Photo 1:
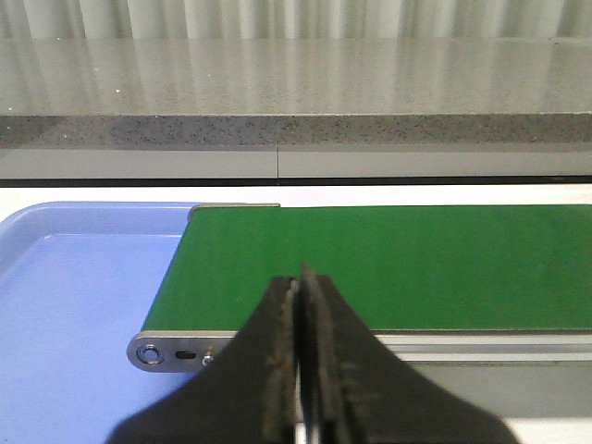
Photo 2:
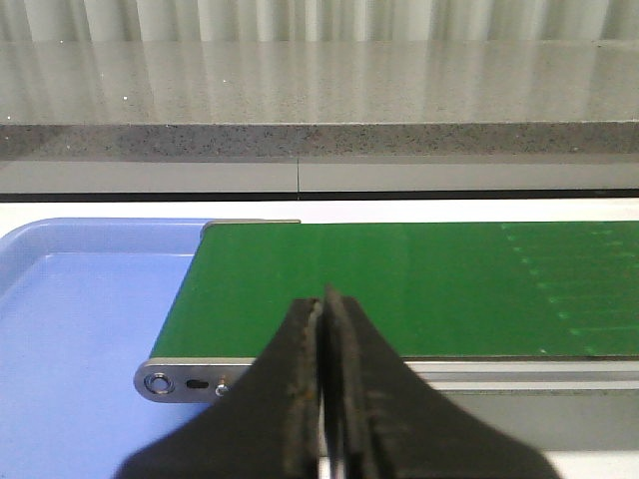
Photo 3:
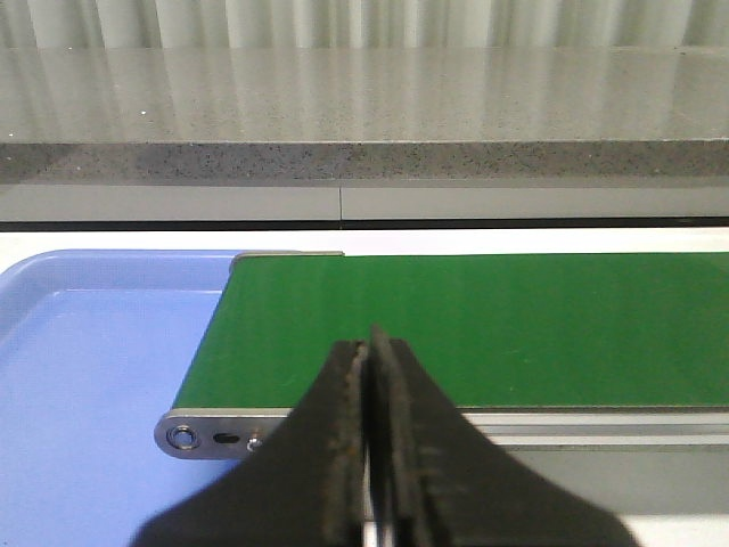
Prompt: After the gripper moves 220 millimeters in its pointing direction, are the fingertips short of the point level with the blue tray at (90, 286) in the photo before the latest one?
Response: Yes.

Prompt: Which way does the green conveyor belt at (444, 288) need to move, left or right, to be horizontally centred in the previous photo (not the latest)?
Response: Left.

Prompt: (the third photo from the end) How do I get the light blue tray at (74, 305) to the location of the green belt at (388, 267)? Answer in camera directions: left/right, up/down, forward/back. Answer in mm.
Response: 246 millimeters to the right, 41 millimeters up, 70 millimeters back.

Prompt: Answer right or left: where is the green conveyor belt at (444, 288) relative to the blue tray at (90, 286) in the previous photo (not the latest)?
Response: Right.

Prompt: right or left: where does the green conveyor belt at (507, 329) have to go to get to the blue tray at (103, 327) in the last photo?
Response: Left.

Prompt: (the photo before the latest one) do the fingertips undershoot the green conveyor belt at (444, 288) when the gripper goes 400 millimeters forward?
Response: No.

